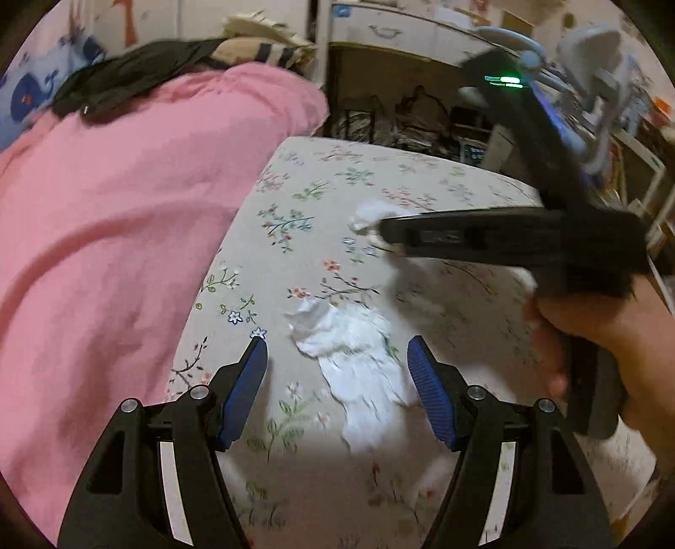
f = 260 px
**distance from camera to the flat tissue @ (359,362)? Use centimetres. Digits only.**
12.9

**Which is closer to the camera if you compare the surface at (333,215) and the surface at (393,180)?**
surface at (333,215)

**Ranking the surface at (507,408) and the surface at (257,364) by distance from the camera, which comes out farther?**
surface at (257,364)

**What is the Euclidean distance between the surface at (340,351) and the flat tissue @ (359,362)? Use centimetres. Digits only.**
1.2

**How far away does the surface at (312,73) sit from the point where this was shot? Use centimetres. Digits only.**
75.1

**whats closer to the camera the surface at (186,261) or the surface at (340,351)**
surface at (340,351)

